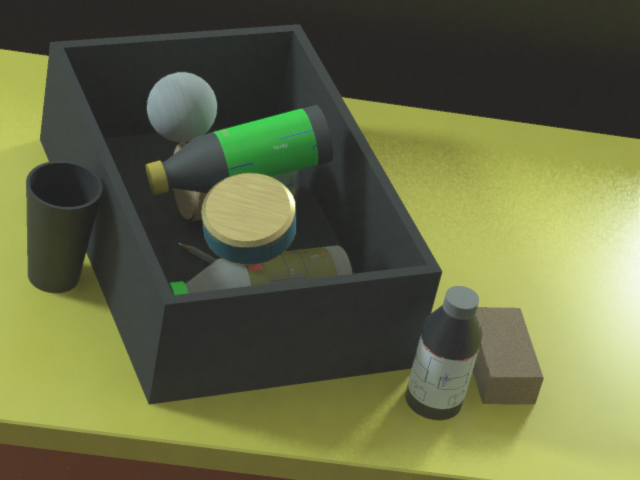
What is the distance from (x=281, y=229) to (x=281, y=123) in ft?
0.41

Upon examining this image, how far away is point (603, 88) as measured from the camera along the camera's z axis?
2.44 meters

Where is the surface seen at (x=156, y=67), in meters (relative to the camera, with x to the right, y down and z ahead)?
(-0.162, -0.171, 2.136)

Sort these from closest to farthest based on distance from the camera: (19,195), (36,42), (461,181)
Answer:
(19,195), (461,181), (36,42)

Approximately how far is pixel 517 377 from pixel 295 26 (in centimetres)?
45.2

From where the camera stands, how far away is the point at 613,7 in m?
2.37

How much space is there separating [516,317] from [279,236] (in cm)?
24.8

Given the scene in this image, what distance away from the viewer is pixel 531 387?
196.8 centimetres

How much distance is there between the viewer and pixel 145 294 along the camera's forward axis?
6.149 feet

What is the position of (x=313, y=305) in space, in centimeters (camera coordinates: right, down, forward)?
(-0.6, 5.7, 189.0)

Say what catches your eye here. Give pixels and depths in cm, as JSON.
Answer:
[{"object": "box", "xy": [506, 358], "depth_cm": 197.3}, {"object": "ball", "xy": [181, 107], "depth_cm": 202.9}]

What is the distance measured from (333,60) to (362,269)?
42.5 cm

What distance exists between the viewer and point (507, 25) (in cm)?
238.9

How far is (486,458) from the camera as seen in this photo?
1920mm

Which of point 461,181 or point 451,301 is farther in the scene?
point 461,181

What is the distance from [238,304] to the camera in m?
1.85

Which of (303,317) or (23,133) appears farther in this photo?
(23,133)

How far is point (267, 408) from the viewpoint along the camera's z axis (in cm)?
192.2
